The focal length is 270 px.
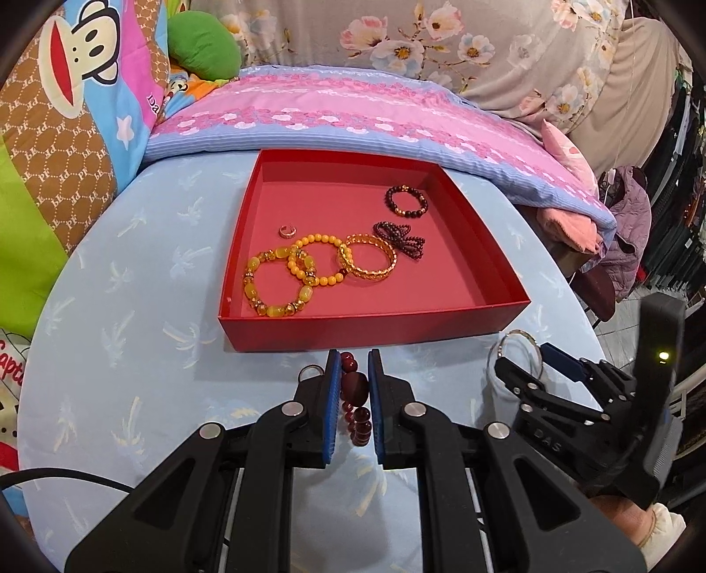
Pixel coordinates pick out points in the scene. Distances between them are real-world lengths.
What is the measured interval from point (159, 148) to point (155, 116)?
96mm

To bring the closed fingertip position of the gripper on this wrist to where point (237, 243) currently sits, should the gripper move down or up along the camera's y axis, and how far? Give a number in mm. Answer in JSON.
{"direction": "up", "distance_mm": 68}

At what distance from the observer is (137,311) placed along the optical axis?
18.5 cm

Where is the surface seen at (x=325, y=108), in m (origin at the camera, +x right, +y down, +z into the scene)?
(-0.059, -0.376, 0.483)

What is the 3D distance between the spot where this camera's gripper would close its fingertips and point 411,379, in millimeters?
86

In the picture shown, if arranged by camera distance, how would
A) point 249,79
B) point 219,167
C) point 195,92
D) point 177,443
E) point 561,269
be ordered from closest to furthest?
point 177,443 → point 219,167 → point 195,92 → point 561,269 → point 249,79

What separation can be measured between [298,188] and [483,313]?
0.26 m

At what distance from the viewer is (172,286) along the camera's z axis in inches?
8.27

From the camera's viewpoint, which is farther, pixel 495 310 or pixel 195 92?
pixel 195 92

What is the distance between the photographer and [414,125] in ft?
1.64

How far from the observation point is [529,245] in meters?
0.34

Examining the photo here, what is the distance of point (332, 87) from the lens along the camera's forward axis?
2.119 ft

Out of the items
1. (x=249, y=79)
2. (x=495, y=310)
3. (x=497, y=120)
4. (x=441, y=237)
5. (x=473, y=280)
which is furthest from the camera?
(x=497, y=120)

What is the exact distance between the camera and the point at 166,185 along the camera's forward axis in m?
0.30

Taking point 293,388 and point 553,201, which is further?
point 553,201

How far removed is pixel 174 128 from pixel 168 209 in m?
0.24

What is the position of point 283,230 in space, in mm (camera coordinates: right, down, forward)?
(-72, -58, 270)

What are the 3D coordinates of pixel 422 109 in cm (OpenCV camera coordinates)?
(19.8, -50.3, 63.8)

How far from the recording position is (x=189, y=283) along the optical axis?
0.705 feet

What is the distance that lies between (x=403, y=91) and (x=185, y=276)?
92.8 cm

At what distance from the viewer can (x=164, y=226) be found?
25.4 cm

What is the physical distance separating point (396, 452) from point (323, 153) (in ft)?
1.07

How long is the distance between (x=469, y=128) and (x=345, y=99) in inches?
13.94

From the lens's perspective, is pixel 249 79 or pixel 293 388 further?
pixel 249 79

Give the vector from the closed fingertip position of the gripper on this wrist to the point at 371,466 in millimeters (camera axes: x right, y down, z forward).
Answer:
(12, 84, 20)

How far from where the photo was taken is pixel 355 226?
291mm

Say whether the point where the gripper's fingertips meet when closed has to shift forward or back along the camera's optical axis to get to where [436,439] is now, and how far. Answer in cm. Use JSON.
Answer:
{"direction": "back", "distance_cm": 6.8}
